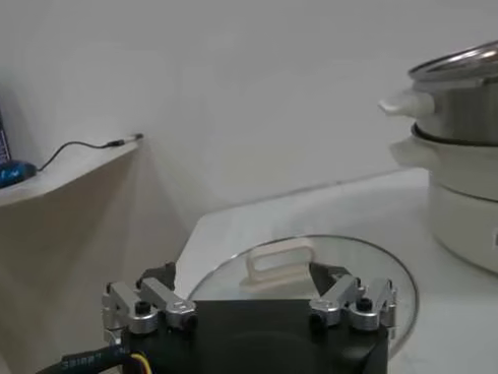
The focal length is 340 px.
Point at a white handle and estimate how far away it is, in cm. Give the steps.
Location: (411, 103)
Opposite edges: (378, 103), (434, 103)
Size in the image = 434 − 378 = 56 px
Real size ≈ 6.3 cm
Depth = focal length × real size ÷ size in the image = 340 × 6.3 ÷ 56 = 38.2 cm
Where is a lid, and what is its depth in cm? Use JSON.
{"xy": [266, 272], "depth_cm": 41.4}
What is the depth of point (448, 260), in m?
0.390
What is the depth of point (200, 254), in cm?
59.3
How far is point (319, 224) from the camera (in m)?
0.570
